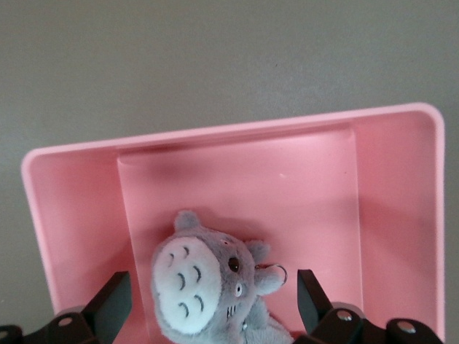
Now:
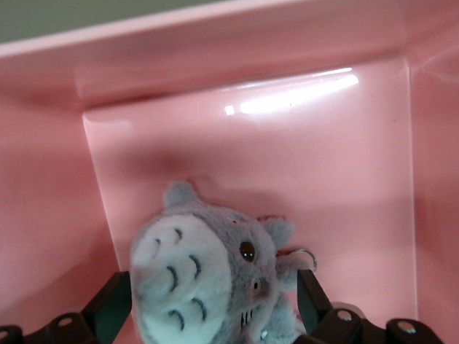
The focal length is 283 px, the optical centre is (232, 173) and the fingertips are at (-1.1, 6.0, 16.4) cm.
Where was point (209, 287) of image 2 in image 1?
[206, 288]
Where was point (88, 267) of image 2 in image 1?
[113, 263]
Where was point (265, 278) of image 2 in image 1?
[246, 284]
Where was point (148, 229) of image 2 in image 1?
[164, 246]
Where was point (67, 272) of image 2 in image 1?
[102, 266]
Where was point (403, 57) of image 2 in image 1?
[351, 129]
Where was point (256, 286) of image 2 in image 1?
[239, 289]
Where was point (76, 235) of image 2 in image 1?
[109, 242]
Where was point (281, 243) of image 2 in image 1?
[259, 259]
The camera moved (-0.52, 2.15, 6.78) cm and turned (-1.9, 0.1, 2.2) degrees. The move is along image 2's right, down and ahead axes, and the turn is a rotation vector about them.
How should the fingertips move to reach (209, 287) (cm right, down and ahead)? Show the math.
Match in image 1: (206, 288)
Lens distortion: small
Corrected for the turn = (206, 288) rotated by (1.9, -0.1, -2.2) degrees = (210, 278)
Parallax in y = 278 − 287 = -9 px, too small to triangulate
Depth ≈ 13.5 cm
Right of the camera = (x − centre x) × depth / focal length = (209 − 232) × 13.5 / 283 = -1.1 cm
Down from the camera = (y − centre y) × depth / focal length = (287 − 173) × 13.5 / 283 = 5.4 cm
From the fingertips = (right, down, depth) − fingertips = (-1.1, 5.4, 13.5) − (-1.1, 6.0, 16.4) = (0.0, -0.6, -2.9) cm
Would the fingertips close on that exact spot? maybe
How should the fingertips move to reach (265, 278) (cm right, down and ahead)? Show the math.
Match in image 1: (246, 284)
Lens distortion: small
Corrected for the turn = (246, 284) rotated by (1.9, -0.1, -2.2) degrees = (249, 273)
Parallax in x = 249 − 265 = -16 px
Pixels from centre = 249 − 232 = 17 px
Depth = (focal length × move right − pixels from centre × move ahead) / parallax = (283 × (-0.52) − 17 × 6.78) / (-16) = (-147.16 − 115.26) / (-16) = -262.42 / (-16) = 16.4 cm
Right of the camera = (x − centre x) × depth / focal length = (265 − 232) × 16.4 / 283 = 1.9 cm
Down from the camera = (y − centre y) × depth / focal length = (278 − 173) × 16.4 / 283 = 6.1 cm
From the fingertips = (right, down, depth) − fingertips = (1.9, 6.1, 16.4) − (-1.1, 6.0, 16.4) = (3.0, 0.1, 0.0) cm
Would the fingertips close on that exact spot? maybe
